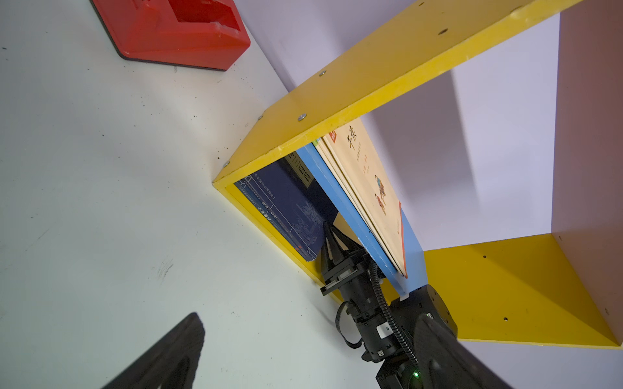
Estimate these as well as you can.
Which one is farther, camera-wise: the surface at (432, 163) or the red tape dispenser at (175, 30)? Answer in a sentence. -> The surface at (432, 163) is more distant.
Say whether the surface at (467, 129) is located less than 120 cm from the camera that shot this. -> Yes
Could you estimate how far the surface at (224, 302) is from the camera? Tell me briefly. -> Roughly 25.8 cm.
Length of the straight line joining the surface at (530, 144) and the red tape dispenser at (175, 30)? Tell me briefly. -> Roughly 72.2 cm in a straight line.
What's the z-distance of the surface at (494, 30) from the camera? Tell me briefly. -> Close to 12.6 cm.
